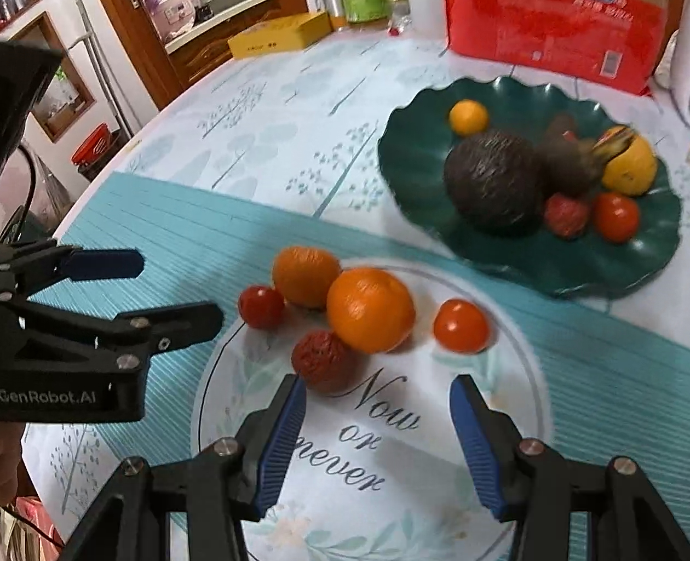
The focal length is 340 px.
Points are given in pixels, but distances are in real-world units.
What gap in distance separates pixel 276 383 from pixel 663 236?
0.882 feet

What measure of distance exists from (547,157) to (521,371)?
4.87 inches

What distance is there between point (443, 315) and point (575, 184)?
10.3 cm

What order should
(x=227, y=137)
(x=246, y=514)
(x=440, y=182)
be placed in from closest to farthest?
(x=246, y=514)
(x=440, y=182)
(x=227, y=137)

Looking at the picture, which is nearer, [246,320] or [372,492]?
[372,492]

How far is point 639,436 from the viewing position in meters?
0.11

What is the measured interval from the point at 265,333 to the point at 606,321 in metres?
0.21

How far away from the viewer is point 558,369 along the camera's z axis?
14.9 centimetres

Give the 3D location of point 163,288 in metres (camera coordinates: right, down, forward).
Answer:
(-0.149, 0.006, 0.246)

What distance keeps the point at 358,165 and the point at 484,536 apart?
0.27 meters

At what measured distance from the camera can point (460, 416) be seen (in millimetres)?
102

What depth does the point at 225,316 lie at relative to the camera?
0.22 m

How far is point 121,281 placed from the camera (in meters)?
0.27

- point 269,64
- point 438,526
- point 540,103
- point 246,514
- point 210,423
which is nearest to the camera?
point 246,514

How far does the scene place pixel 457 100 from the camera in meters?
0.26

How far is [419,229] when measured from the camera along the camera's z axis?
0.710ft

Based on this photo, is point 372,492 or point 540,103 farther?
point 540,103

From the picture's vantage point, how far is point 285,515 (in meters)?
0.14

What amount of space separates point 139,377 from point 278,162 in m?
0.25

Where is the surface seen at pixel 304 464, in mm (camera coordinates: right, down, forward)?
(-23, 96, 156)

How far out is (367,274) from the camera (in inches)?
6.38

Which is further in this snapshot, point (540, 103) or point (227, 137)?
point (227, 137)

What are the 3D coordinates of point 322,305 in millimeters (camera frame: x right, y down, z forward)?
(-13, 14, 187)
